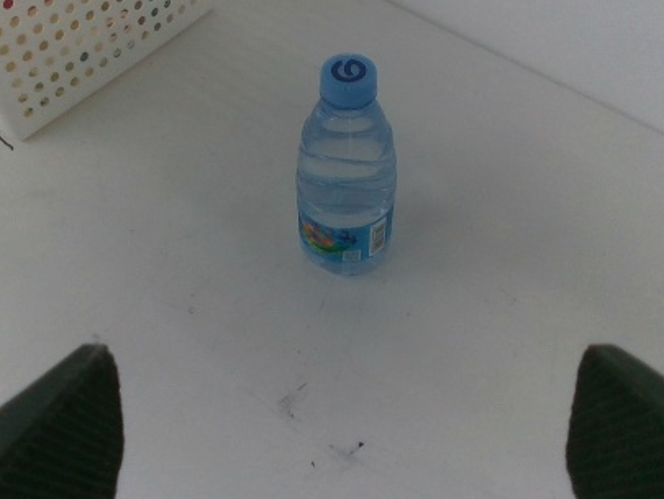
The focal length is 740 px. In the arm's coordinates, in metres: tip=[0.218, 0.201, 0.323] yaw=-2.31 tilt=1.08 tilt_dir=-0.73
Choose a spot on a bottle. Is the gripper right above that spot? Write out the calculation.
Bottle: pixel (348, 173)
Going straight down, the gripper lands: below the image
Error right in the image ~ 0.013 m
Error up in the image ~ 0.250 m
Image right, in the arm's axes = (cos(yaw), sin(yaw)) = (cos(-2.31), sin(-2.31)) = (-0.674, -0.739)
Image up, in the arm's axes = (-sin(yaw), cos(yaw)) = (0.739, -0.674)
Move = error right * image right + error up * image up = 0.013 * (-0.674, -0.739) + 0.250 * (0.739, -0.674) = (0.176, -0.178) m
New position = tip + move = (0.218, 0.201) + (0.176, -0.178) = (0.394, 0.023) m
Length of the move = sqrt(0.176**2 + (-0.178)**2) = 0.250 m
Lined up (within 0.02 m)? 0.250 >= 0.02, so no
